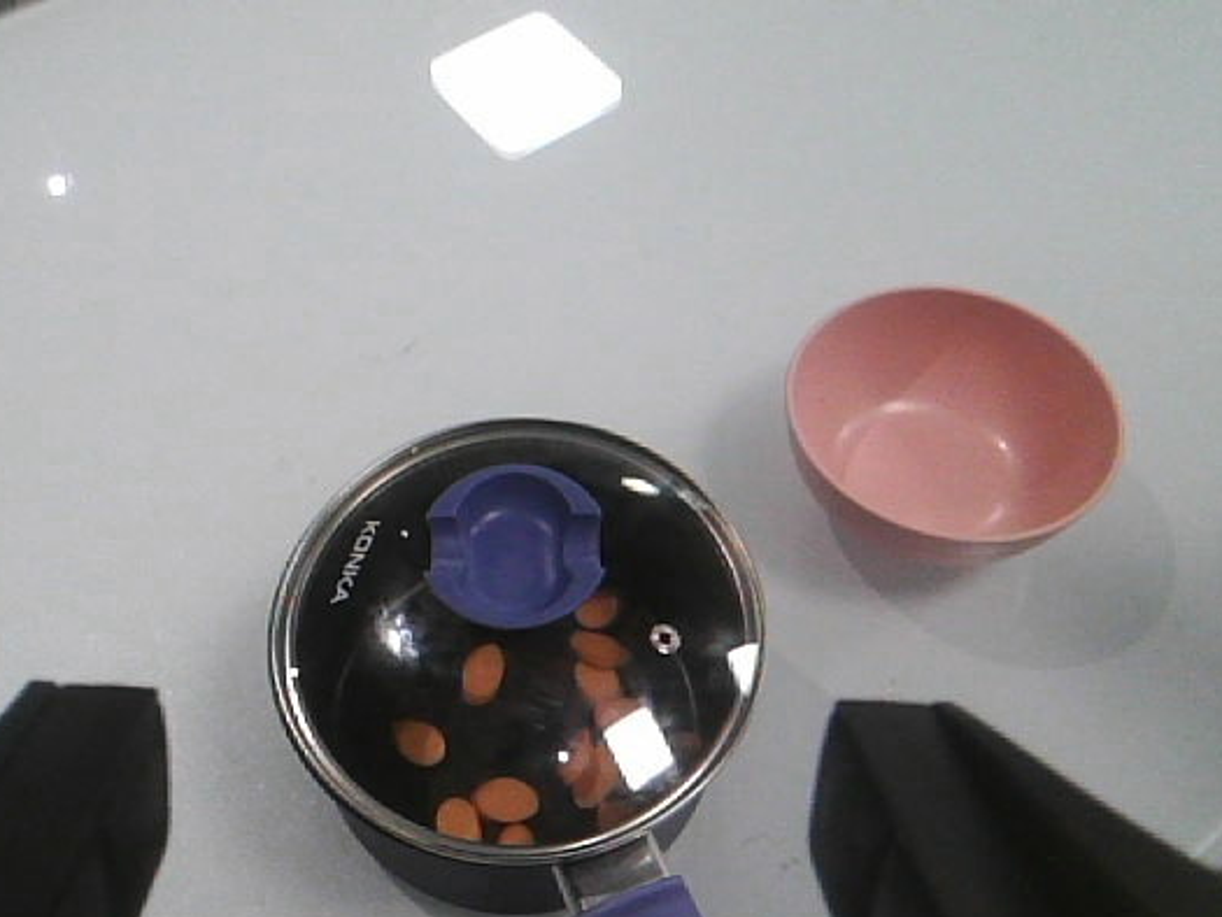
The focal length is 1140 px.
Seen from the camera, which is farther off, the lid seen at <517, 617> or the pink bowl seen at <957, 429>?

I think the pink bowl.

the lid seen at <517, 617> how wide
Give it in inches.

About 6.5 inches across.

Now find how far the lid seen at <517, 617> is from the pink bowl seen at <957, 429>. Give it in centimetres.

Looks like 28.8 centimetres.

